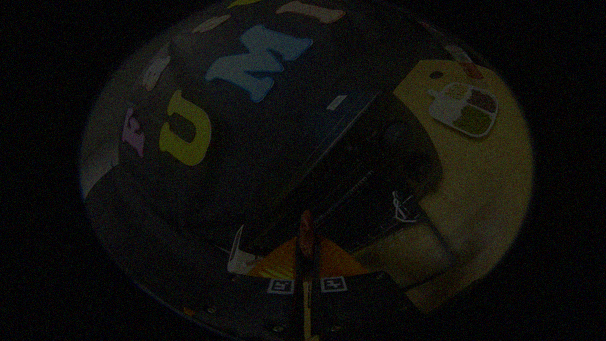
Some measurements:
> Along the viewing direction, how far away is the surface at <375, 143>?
It's about 13.0 cm away.
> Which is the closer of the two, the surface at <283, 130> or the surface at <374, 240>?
That would be the surface at <374, 240>.
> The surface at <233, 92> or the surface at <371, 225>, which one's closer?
The surface at <371, 225> sits closer.
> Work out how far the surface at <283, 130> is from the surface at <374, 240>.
Best guess: 46.4 cm.
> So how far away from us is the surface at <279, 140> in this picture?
It's 52.9 cm away.
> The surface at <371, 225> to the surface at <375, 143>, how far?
Just about 15.5 cm.
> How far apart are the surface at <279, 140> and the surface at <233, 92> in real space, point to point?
roughly 26.7 cm
